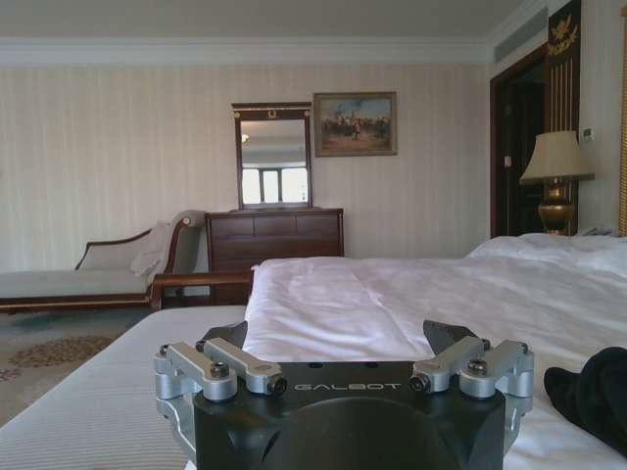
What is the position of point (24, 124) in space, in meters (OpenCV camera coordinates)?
(-2.683, -1.067, 3.523)

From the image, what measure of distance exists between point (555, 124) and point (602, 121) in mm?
415

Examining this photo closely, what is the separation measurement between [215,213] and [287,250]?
2.216 ft

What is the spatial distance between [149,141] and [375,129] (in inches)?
84.73

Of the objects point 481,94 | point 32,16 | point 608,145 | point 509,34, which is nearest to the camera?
point 608,145

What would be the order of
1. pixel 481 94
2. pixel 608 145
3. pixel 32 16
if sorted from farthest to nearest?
pixel 481 94, pixel 32 16, pixel 608 145

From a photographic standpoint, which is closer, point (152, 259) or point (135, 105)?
point (152, 259)

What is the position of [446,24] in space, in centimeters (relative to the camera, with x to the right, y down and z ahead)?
(117.3, -194.2, 345.0)

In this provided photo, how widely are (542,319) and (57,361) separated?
262.8cm

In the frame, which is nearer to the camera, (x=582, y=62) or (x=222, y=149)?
(x=582, y=62)

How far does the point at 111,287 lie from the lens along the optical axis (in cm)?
297.8

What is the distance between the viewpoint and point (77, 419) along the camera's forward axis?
75.6 cm

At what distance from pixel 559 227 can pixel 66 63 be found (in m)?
4.319

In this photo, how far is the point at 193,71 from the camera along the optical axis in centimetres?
359.8

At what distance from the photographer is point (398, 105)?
3758 mm

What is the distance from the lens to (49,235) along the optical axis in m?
3.600

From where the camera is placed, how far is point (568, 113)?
2.744 m

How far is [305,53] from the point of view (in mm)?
3651

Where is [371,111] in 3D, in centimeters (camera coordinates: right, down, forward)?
(54.2, -125.3, 373.1)

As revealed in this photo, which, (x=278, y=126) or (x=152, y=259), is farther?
(x=278, y=126)

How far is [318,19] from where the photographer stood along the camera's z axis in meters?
3.252

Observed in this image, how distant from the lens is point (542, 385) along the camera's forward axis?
1.591ft

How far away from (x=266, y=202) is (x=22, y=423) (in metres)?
3.029
